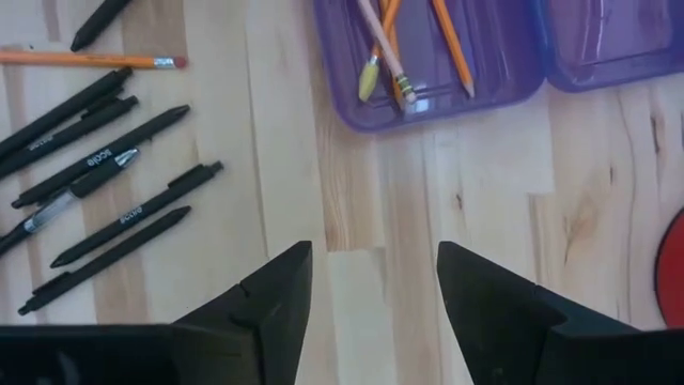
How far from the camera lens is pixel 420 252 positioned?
0.26 m

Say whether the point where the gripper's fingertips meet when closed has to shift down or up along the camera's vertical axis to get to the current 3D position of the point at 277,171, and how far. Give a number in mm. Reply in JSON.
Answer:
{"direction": "up", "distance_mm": 35}

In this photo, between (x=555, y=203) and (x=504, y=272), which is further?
(x=555, y=203)

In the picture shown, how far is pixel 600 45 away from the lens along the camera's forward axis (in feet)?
0.83

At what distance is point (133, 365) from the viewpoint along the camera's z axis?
1.41 inches

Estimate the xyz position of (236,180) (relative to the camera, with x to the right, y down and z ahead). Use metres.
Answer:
(-0.078, -0.011, 0.257)

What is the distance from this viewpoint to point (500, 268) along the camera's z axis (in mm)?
85

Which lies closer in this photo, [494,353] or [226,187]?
[494,353]

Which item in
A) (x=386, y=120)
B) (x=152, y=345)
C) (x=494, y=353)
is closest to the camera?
(x=152, y=345)

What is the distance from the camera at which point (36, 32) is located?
0.25 m

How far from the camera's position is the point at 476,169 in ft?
0.85

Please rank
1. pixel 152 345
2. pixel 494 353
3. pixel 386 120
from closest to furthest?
1. pixel 152 345
2. pixel 494 353
3. pixel 386 120

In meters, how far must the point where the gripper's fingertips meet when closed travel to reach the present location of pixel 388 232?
0.15

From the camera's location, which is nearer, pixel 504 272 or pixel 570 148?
pixel 504 272

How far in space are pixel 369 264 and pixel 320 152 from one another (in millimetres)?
91

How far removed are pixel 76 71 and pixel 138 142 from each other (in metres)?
0.07

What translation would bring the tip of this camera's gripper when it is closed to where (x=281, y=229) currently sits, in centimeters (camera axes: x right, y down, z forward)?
(-5.6, 0.7, 14.9)

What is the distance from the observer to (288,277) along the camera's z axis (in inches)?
3.06

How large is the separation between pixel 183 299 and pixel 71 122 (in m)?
0.15

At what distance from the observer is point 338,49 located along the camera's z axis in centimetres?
25.0

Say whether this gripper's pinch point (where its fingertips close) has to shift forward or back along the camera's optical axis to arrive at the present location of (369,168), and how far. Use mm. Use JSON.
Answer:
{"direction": "forward", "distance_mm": 149}

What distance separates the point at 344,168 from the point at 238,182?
0.259 ft

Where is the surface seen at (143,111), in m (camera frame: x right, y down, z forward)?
(-0.146, -0.061, 0.253)

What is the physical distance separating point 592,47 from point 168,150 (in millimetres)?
320

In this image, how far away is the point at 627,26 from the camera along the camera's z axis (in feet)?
0.83

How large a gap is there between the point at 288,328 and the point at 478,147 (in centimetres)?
22.4

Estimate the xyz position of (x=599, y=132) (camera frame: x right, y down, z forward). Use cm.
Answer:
(19.3, -4.7, 25.9)
